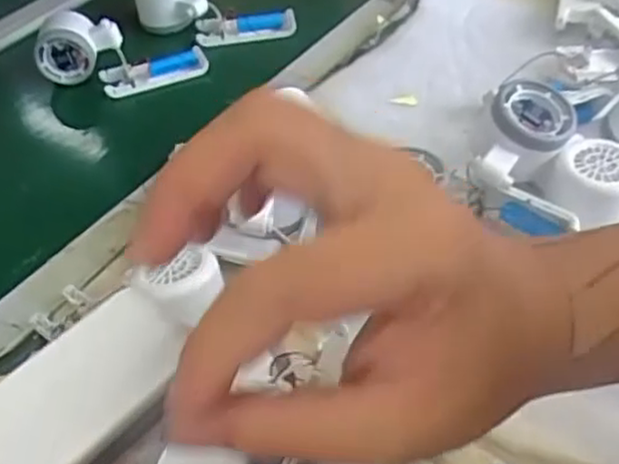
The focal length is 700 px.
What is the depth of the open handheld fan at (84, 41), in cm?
70.4
